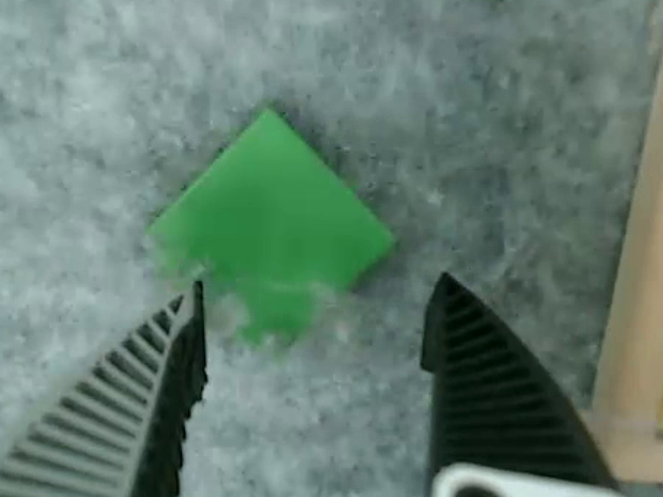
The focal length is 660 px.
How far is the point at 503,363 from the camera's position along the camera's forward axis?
0.10 meters

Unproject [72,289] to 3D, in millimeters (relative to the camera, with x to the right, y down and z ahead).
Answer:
(-56, 9, 139)

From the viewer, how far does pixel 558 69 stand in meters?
0.13

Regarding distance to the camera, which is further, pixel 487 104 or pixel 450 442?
pixel 487 104

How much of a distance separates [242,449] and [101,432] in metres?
0.07

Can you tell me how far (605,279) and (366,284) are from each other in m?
0.05

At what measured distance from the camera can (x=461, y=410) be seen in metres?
0.10

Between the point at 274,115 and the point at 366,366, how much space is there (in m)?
0.06

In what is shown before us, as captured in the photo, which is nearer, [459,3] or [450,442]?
[450,442]

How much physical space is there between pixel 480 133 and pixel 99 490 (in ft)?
0.32

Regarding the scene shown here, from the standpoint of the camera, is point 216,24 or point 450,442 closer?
point 450,442

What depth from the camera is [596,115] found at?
13.5cm

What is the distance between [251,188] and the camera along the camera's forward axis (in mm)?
128

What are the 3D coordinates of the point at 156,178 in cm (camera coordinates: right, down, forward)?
(-3.7, -1.5, 13.5)

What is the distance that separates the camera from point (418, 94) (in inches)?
5.27

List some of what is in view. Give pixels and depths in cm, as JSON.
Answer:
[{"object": "green square", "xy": [271, 228], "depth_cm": 13.0}]

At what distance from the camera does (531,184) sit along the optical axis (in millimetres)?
138

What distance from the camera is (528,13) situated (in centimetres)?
13.0
